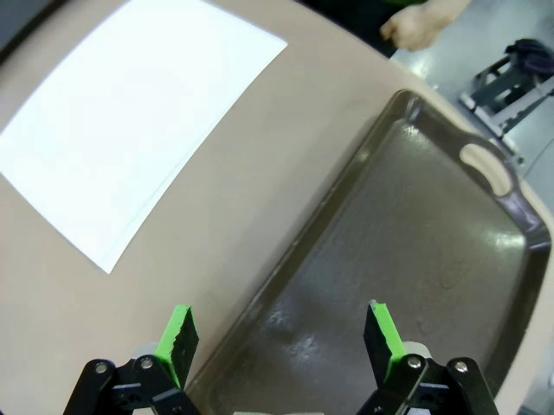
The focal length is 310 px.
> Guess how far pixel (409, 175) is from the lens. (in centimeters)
29.4
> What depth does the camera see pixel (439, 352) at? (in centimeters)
26.1
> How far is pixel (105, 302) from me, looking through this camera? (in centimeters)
23.4
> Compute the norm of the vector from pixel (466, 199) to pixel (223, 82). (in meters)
0.285
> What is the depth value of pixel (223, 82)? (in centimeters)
29.0
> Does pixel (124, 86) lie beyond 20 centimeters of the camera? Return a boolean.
True
